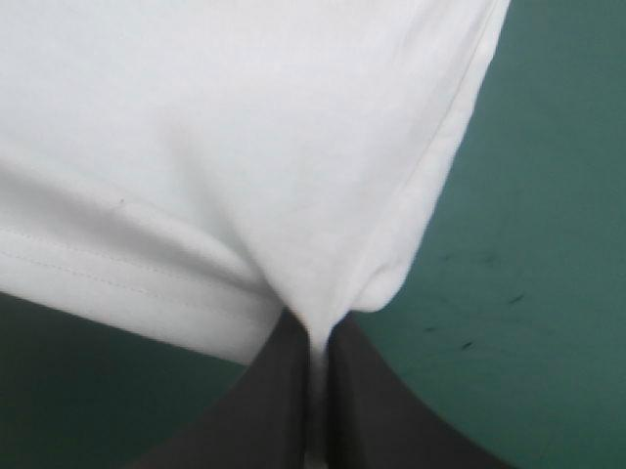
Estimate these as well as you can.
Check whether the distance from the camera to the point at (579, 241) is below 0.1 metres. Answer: no
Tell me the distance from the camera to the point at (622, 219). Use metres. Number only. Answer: 0.226
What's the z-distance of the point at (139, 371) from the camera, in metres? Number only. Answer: 0.222
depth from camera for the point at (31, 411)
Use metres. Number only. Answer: 0.223
